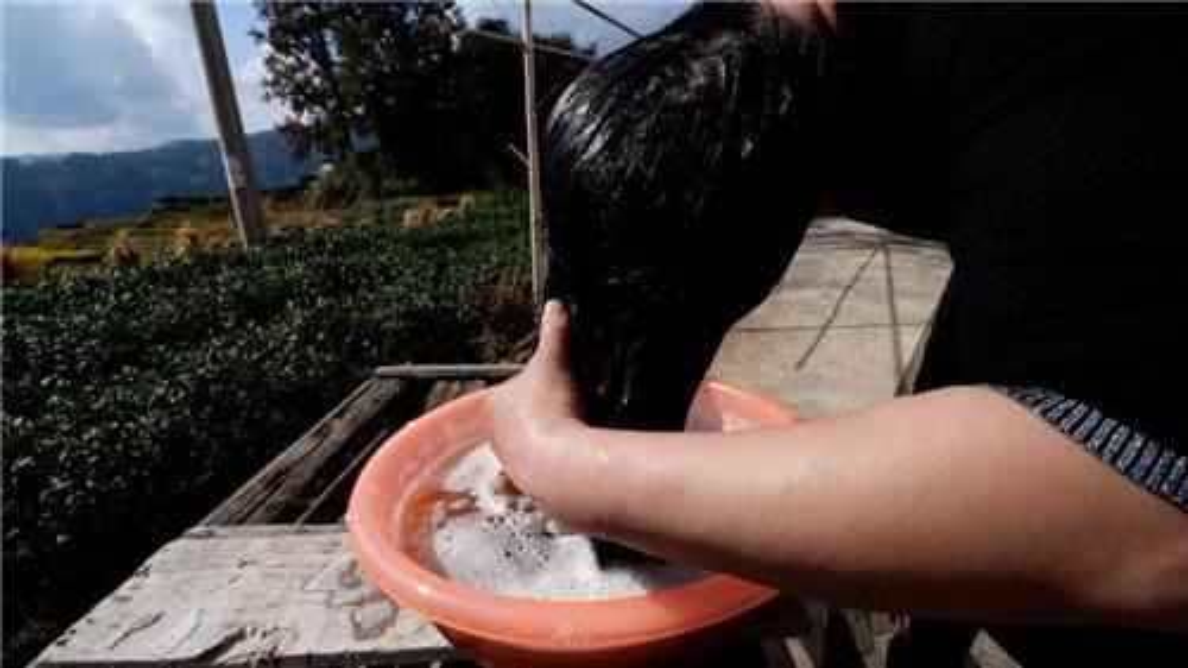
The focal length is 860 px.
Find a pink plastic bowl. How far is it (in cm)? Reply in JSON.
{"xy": [523, 616], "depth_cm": 64.2}
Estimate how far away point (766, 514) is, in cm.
45.7
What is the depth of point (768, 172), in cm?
60.2
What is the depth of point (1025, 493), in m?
0.423
